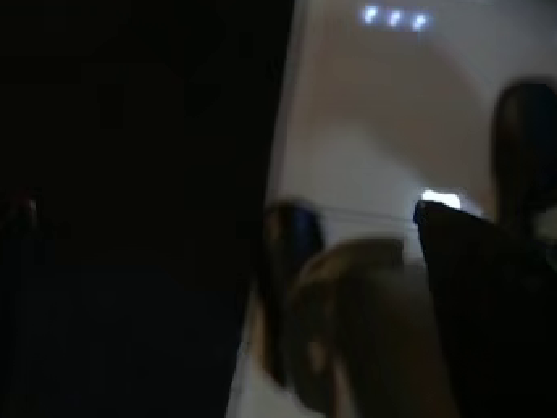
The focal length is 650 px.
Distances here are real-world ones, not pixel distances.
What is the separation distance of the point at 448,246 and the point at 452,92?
561 mm

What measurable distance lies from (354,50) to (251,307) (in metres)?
0.258

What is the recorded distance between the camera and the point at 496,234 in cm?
9.5

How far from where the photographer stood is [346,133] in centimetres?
62.7

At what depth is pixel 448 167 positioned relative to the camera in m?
0.646

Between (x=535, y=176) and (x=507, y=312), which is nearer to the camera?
(x=507, y=312)

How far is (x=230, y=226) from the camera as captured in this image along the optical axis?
60.2 centimetres

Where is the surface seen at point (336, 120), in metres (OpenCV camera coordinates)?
(0.053, -0.085, 0.624)

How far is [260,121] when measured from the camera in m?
0.585

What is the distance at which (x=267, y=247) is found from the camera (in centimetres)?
60.0

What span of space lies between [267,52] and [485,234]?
1.648 feet

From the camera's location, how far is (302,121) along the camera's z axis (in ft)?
2.033

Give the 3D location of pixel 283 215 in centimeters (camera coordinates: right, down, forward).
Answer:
(0.3, 0.5, 59.7)

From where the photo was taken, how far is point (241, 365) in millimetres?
628

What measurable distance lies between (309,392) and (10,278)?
0.390m

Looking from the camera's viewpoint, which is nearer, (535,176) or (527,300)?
(527,300)

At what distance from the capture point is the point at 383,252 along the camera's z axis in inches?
13.20

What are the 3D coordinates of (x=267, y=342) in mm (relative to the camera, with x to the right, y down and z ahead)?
(-12, 120, 598)

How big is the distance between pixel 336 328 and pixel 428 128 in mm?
377

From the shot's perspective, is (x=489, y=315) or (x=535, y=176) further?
(x=535, y=176)

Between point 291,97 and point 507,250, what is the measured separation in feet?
1.641
